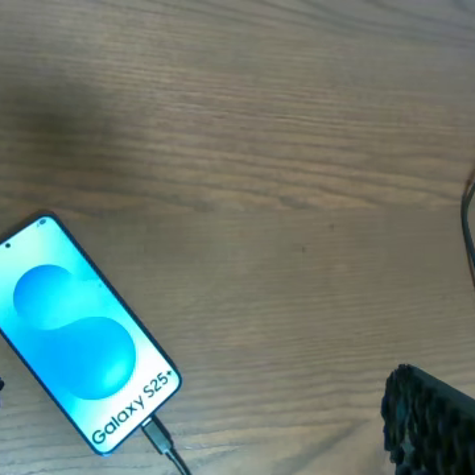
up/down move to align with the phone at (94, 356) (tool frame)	13 cm down
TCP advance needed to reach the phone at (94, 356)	15 cm
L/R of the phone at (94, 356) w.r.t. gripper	left
